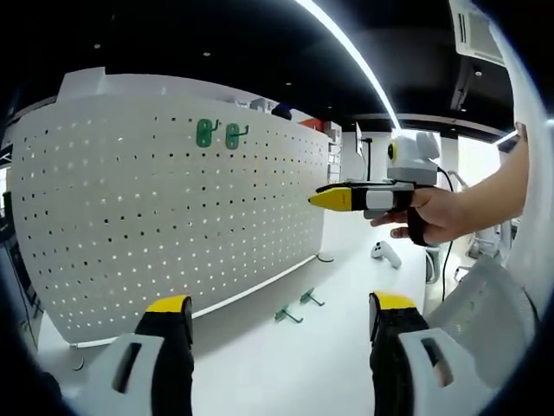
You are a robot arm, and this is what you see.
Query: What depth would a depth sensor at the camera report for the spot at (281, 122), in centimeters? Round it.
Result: 35 cm
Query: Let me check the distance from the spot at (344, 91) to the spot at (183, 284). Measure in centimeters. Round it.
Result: 422 cm
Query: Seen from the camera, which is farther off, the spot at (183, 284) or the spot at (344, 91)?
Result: the spot at (344, 91)
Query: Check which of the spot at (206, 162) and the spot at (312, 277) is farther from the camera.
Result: the spot at (312, 277)
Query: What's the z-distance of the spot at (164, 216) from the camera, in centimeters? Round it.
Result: 22 cm
